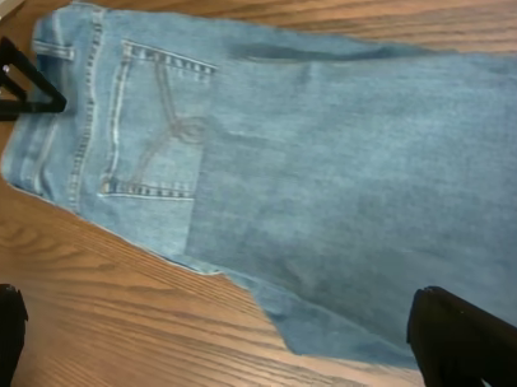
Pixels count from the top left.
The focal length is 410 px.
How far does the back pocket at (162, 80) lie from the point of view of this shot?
38.7 centimeters.

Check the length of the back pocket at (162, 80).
around 13.8 centimeters

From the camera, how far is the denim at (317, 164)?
I'd estimate 31.3 centimeters.

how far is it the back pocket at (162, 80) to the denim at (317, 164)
16.6 centimeters

